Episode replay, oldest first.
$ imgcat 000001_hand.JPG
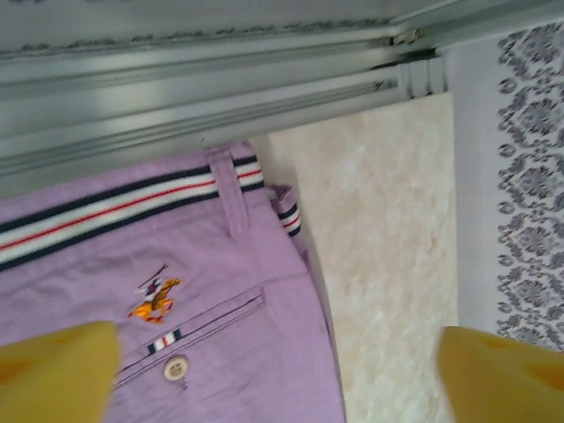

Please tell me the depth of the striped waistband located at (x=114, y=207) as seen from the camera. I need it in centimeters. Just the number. 17.0
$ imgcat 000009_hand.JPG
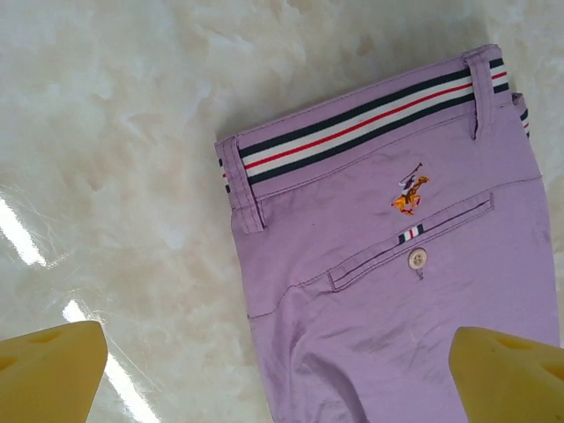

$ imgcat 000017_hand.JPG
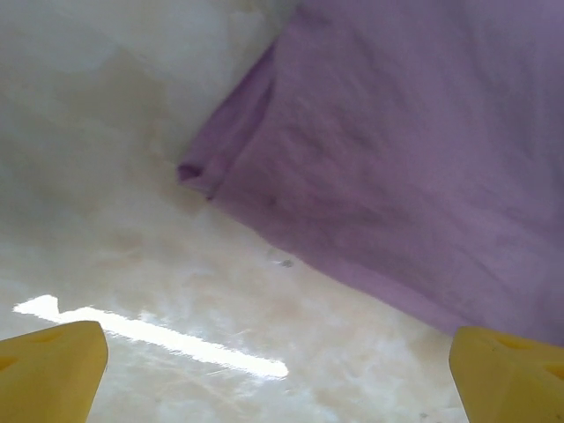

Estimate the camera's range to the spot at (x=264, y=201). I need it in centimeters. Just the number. 14.7
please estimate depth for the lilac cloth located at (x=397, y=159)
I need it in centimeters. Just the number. 16.8
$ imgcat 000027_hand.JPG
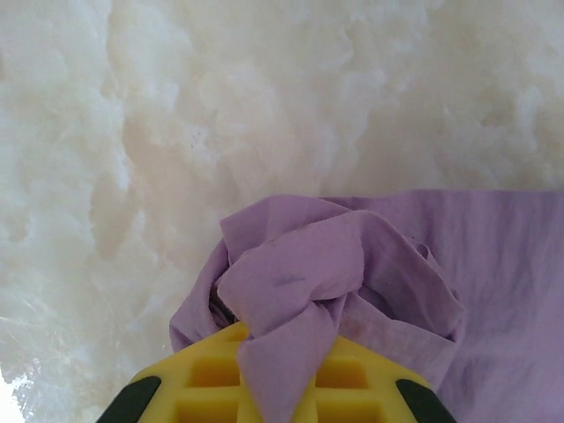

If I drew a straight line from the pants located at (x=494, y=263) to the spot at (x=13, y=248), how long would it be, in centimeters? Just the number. 19.7
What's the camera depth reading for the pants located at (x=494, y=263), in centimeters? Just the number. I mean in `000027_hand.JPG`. 16.1
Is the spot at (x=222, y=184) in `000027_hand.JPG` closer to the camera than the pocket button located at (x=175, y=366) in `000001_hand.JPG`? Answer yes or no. yes
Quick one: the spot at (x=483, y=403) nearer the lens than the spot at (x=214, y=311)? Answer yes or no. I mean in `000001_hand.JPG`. yes
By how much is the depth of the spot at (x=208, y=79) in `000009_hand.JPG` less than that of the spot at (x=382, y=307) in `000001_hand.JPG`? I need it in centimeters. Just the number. 14.2
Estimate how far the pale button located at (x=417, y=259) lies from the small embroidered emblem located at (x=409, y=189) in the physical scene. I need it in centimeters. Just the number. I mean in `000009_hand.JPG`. 5.1
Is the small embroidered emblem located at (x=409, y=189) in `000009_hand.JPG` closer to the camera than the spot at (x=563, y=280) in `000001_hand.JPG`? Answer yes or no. yes
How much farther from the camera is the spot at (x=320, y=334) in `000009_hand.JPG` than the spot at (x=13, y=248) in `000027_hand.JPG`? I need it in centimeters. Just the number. 11.0
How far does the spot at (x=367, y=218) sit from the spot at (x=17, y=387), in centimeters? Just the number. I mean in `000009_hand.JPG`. 19.0
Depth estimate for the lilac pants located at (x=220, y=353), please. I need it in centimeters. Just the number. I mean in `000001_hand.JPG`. 22.8
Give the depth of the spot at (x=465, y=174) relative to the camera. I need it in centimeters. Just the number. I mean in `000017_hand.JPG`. 18.5
